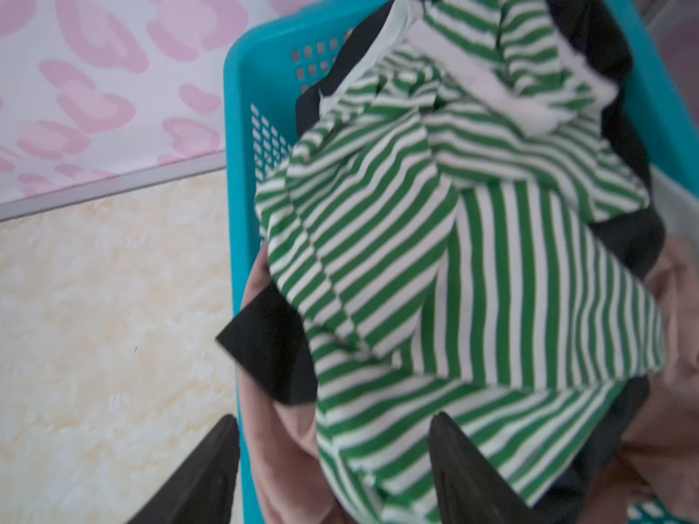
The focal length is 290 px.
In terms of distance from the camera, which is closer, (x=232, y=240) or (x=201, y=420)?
(x=232, y=240)

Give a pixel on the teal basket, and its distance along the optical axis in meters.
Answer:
(239, 136), 0.198 meters

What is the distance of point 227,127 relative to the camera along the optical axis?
0.655 ft

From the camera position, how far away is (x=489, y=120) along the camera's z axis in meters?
0.140

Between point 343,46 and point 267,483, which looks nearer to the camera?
point 267,483

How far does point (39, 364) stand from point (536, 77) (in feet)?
1.559

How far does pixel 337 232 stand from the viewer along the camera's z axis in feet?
0.433

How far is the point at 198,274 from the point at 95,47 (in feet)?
0.621

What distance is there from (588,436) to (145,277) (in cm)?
36.6

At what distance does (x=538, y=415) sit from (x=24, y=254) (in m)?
0.502

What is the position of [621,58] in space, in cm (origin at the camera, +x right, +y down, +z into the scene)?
(15.9, -11.2, 18.2)

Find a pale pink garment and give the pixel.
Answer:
[696,385]

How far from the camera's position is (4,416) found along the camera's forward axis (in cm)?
28.0

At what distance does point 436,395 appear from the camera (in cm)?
12.3

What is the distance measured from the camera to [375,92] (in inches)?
5.86

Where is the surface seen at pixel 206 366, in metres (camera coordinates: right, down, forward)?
(-0.136, 0.092, 0.270)

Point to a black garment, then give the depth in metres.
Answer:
(273, 358), 0.147 metres

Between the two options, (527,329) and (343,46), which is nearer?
(527,329)

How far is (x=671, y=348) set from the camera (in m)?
0.159

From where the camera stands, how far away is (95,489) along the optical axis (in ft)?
0.840
